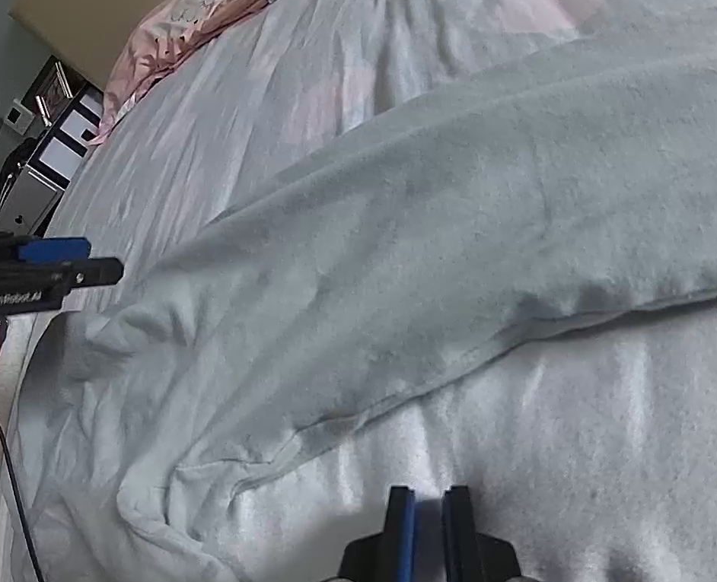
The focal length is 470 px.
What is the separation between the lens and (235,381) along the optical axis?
0.18 meters

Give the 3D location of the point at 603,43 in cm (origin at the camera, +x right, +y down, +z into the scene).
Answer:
(10.4, -12.0, 17.2)

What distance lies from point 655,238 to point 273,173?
221 mm

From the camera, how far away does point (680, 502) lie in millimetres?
79

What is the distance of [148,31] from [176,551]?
3.477 feet

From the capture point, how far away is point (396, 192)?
0.584 feet

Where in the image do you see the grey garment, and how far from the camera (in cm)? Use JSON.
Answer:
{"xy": [587, 228], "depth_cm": 11.0}

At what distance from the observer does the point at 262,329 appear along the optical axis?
0.618 ft

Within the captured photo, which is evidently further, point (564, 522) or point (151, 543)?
point (151, 543)

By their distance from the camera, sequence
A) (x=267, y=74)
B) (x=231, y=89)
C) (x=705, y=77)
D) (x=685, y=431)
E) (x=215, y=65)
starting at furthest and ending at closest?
(x=215, y=65) > (x=231, y=89) > (x=267, y=74) > (x=705, y=77) > (x=685, y=431)

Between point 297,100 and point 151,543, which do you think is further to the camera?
point 297,100

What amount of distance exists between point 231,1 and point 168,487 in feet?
2.53

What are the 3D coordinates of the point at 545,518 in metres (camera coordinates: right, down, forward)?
(0.044, 0.054, 0.096)

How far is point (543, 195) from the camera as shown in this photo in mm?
145

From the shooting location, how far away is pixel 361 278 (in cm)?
17.1

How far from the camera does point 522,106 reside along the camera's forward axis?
0.16m

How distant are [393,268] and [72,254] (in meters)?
0.27

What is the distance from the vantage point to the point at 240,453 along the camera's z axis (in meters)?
0.15
